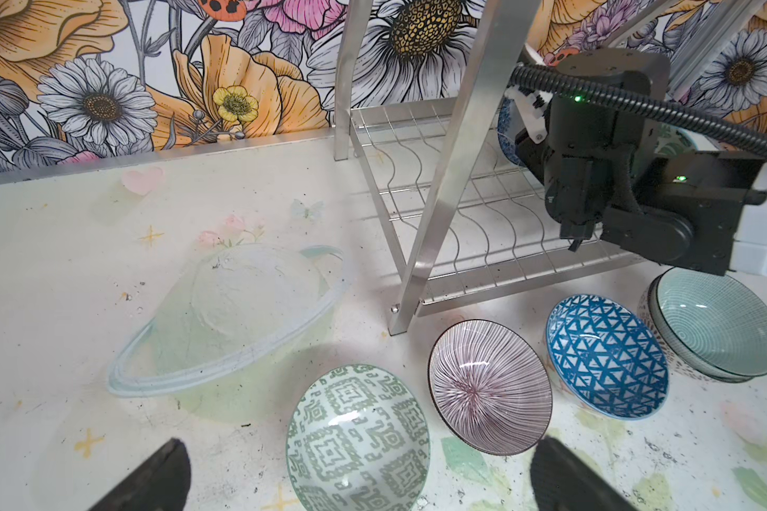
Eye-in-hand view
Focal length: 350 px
- If someone blew on the blue lattice bowl near (609, 360) from the side facing the middle of the photo, which way would it drift in the image, right or left?
= right
- Which way should the camera pan to push the blue lattice bowl near (609, 360) further from the centre of the view, left or right?
= left
